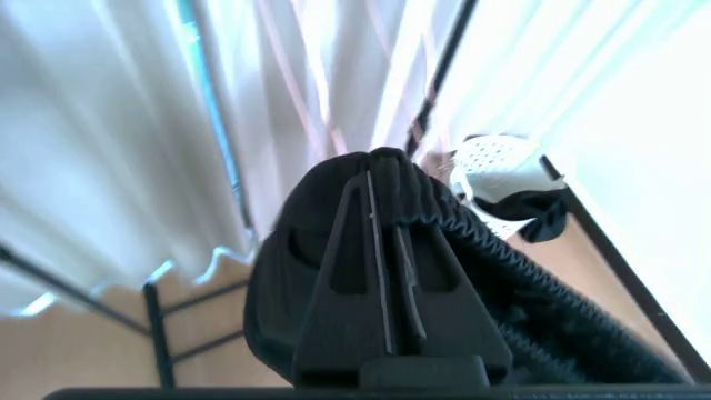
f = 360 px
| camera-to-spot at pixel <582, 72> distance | 48.8 inches. |
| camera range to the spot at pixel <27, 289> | 44.1 inches. |
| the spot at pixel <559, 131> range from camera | 62.7 inches. |
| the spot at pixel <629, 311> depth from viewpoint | 58.3 inches. |
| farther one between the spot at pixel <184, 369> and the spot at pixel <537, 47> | The spot at pixel <184, 369>. |
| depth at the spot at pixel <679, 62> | 45.7 inches. |
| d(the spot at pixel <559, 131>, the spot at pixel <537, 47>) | 27.6 inches. |
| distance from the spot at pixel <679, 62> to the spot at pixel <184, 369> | 74.5 inches. |
